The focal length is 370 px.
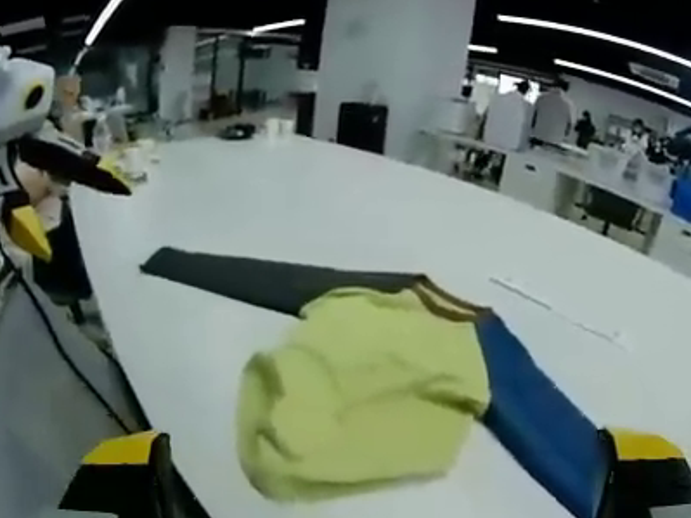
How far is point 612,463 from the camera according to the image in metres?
0.068

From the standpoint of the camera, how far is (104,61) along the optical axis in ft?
13.593

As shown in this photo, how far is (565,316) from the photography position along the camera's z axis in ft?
1.749

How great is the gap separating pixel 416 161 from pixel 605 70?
417.6 cm

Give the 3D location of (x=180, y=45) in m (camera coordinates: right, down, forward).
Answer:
(-2.717, -3.418, 4.760)

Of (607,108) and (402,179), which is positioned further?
(607,108)

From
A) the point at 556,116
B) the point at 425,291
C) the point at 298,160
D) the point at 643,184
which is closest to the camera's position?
the point at 425,291

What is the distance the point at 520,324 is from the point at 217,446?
0.446 m

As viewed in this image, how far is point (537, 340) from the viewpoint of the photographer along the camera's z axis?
0.473 meters

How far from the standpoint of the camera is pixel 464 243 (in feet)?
2.502

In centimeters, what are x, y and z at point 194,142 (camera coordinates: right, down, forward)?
(-72.0, -55.0, 157.9)

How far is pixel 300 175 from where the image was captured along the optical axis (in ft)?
3.639

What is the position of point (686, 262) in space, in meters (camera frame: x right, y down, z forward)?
(2.056, -0.013, 1.511)

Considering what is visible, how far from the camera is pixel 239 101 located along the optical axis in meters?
5.608

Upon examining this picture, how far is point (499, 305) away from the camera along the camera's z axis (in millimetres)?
553

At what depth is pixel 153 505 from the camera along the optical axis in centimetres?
6.3

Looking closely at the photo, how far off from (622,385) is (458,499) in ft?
1.035

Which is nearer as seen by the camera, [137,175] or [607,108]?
[137,175]

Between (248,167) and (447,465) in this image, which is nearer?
(447,465)

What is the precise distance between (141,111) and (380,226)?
5.697 metres

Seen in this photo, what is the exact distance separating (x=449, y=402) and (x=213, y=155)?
1298 millimetres

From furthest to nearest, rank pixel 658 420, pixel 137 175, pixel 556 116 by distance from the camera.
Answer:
pixel 556 116
pixel 137 175
pixel 658 420

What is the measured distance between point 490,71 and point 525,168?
13.706 feet
